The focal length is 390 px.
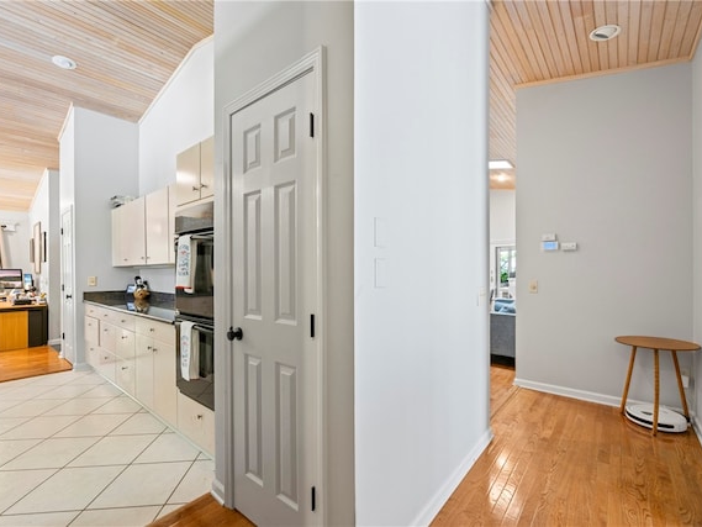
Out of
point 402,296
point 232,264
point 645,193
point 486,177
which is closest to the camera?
point 402,296

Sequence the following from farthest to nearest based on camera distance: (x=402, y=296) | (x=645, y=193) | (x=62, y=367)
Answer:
(x=62, y=367)
(x=645, y=193)
(x=402, y=296)

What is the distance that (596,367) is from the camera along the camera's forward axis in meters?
3.47

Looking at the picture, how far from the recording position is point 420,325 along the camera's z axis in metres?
1.82

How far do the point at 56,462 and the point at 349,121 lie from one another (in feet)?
9.36

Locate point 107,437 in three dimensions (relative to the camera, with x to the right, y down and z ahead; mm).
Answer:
(-1794, 1286, 2911)

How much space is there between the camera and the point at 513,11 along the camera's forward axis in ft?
9.10

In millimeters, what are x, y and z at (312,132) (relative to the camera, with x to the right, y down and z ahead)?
(-153, -527, 1566)

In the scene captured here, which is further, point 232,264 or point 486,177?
point 486,177

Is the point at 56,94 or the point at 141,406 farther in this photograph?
the point at 56,94

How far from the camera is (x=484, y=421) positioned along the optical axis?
8.62 feet

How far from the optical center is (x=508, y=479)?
2.22m

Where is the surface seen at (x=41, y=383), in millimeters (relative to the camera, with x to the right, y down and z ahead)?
(-3348, 1295, 4279)

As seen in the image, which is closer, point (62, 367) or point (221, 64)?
point (221, 64)

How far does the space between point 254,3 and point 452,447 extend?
2.53m

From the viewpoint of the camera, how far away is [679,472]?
7.49 ft

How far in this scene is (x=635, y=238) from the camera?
10.8ft

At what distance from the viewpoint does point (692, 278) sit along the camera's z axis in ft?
10.0

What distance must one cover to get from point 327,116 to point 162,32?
115 inches

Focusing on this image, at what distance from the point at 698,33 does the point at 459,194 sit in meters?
2.37

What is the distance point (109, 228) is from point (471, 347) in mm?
4714

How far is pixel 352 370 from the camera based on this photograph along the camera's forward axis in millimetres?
1419

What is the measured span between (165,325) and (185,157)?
1.23 m
